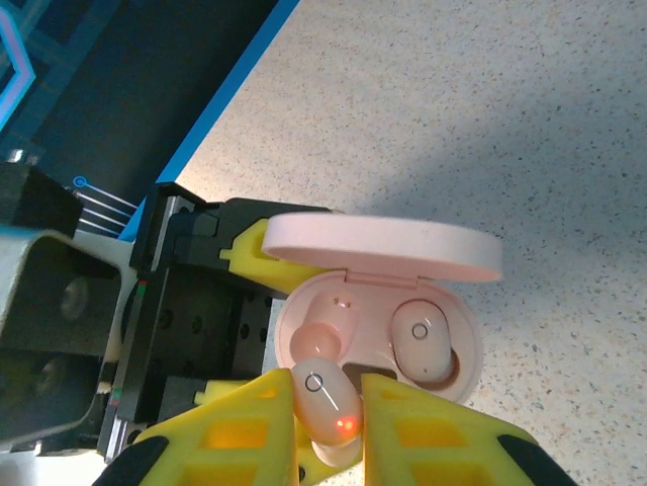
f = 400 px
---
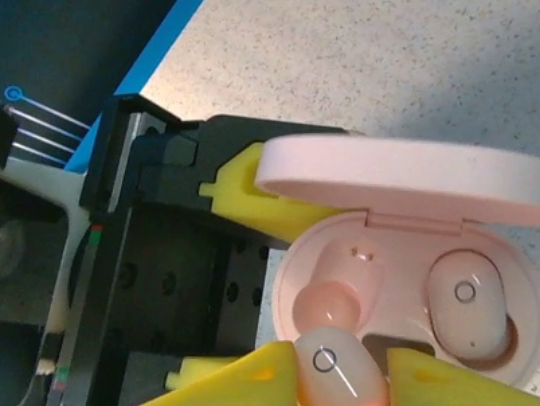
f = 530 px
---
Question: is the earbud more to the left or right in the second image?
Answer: right

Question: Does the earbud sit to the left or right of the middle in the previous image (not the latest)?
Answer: right

